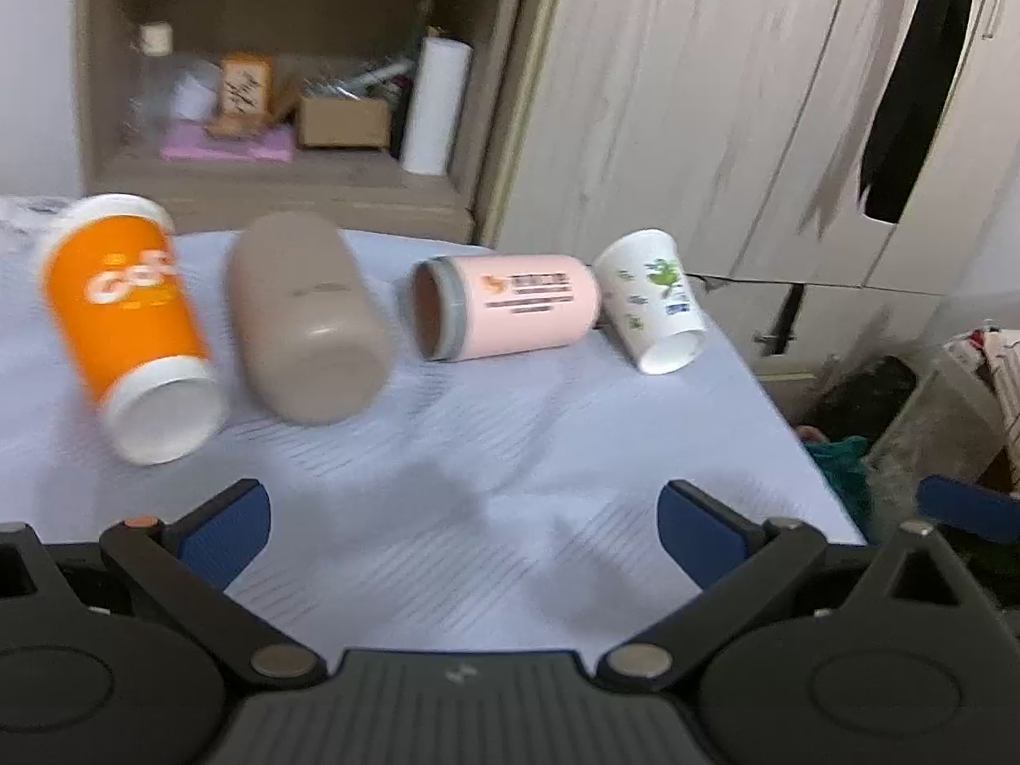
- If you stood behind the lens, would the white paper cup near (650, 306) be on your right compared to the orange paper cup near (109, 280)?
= yes
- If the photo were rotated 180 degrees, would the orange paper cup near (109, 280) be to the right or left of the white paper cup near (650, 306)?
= right
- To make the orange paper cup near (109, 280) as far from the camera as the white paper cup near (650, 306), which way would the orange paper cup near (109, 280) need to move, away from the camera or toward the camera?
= away from the camera
